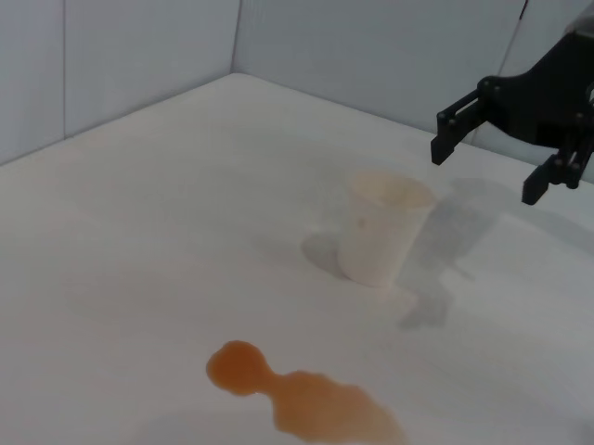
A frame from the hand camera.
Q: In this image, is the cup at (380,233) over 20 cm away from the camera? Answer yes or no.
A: yes
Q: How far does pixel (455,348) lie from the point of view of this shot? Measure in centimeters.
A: 42.9 cm
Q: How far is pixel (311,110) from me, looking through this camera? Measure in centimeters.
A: 83.1 cm
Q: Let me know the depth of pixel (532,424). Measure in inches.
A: 14.9 in
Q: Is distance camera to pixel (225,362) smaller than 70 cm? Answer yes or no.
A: yes
